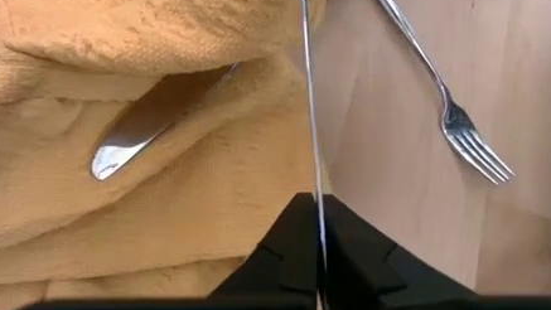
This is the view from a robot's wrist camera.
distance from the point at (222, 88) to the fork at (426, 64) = 13.7 centimetres
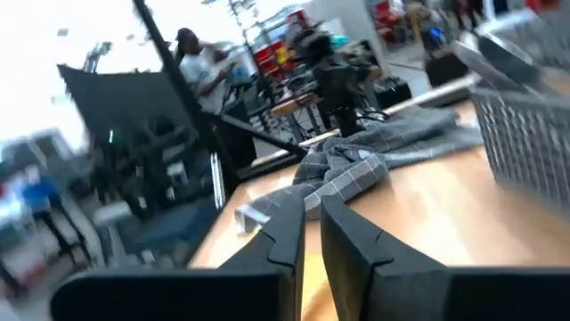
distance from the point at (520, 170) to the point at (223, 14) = 348.8 centimetres
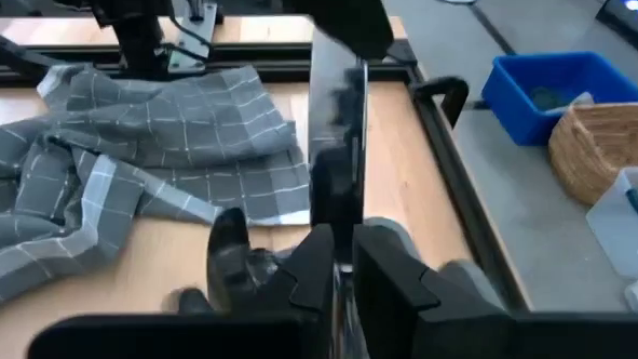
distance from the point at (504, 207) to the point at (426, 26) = 147.4 centimetres
